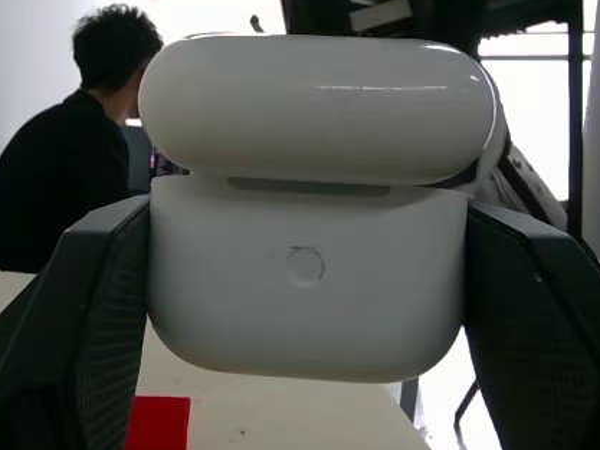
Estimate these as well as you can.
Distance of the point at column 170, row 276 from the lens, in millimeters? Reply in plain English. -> The depth of the point at column 170, row 276 is 89 mm.
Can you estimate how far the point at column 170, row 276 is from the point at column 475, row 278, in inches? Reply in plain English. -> As the crow flies, the point at column 475, row 278 to the point at column 170, row 276 is 1.9 in.
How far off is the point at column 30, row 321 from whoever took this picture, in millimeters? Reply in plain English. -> The point at column 30, row 321 is at a depth of 63 mm.
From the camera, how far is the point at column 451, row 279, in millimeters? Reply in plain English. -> The camera is separated from the point at column 451, row 279 by 89 mm.
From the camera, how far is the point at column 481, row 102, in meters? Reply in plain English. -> From the lens, the point at column 481, row 102 is about 0.079 m away.
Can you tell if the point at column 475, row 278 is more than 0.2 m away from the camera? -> no
